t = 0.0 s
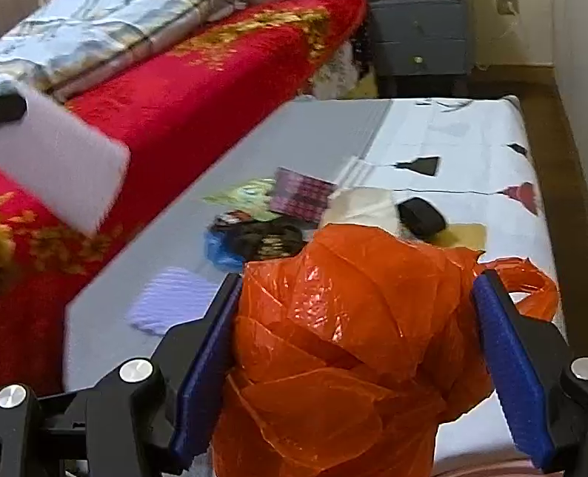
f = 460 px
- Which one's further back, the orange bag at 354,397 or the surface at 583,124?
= surface at 583,124
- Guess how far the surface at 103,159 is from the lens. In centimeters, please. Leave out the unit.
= 22.7
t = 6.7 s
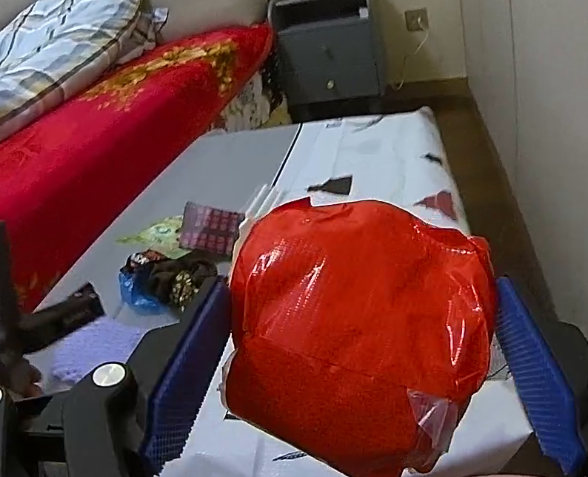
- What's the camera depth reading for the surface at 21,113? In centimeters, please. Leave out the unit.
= 87.0
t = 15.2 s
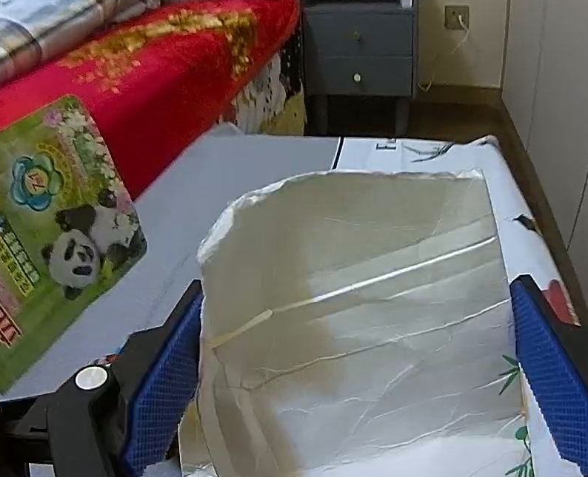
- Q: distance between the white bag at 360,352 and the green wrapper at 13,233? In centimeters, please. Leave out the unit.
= 15.7
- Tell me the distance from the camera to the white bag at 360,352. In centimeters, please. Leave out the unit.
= 10.6
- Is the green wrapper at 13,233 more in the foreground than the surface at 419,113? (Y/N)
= Y
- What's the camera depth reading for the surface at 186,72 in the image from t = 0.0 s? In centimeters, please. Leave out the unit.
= 85.1
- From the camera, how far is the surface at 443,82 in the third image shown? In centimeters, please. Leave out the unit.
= 150.4
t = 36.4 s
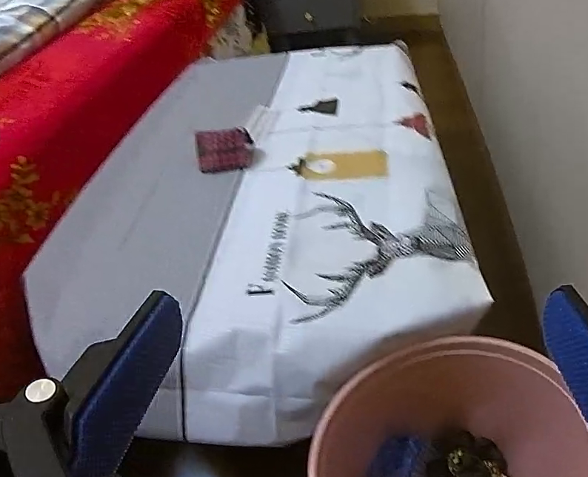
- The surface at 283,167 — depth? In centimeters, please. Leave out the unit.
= 59.3
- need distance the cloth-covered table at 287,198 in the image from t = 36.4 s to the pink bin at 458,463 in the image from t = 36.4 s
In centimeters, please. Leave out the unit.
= 36.9
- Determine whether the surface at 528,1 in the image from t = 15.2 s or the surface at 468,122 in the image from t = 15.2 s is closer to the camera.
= surface at 528,1 in the image from t = 15.2 s
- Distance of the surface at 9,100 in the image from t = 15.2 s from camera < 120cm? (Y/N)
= Y
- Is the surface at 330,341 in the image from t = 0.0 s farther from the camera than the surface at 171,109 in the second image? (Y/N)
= N
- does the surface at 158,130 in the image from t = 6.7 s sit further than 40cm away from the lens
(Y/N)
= Y
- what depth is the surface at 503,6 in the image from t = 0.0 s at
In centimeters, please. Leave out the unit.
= 142.4
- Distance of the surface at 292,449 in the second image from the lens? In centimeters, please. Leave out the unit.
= 31.2
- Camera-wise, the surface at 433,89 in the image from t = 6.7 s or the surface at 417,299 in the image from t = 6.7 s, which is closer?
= surface at 417,299 in the image from t = 6.7 s
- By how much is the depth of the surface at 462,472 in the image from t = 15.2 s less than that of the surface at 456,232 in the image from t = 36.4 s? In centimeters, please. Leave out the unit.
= 35.4
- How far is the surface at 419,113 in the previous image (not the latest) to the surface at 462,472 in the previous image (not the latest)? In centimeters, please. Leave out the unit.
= 151.1
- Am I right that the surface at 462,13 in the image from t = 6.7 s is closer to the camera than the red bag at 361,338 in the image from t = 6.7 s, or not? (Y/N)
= N
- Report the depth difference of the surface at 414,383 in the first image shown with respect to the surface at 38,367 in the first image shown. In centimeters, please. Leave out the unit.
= -35.1
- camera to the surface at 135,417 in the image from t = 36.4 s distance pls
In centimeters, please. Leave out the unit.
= 9.3
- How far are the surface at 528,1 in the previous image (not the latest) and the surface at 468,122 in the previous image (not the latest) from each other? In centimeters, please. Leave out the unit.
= 47.3
